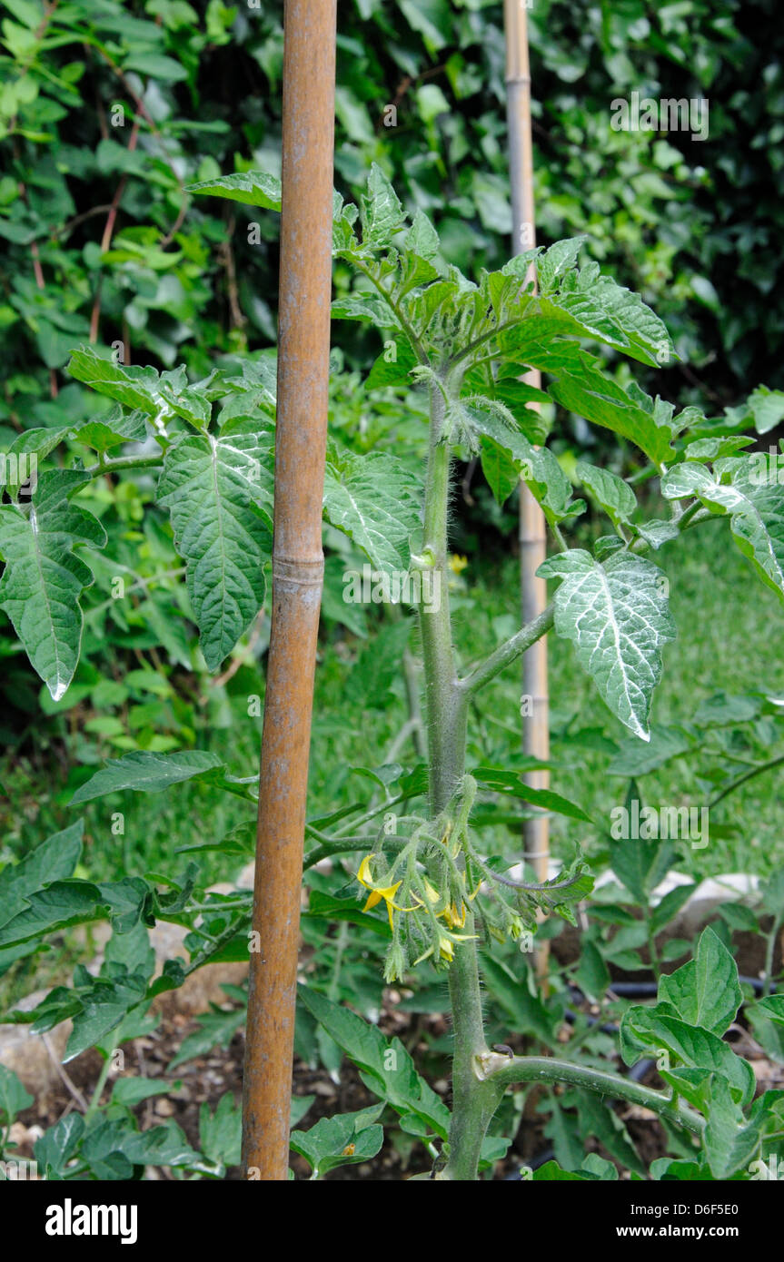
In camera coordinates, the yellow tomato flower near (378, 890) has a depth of 0.711 meters.
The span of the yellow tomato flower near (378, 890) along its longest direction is 0.030 meters.
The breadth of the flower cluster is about 0.097 meters.
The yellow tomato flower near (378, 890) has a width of 0.020 meters.
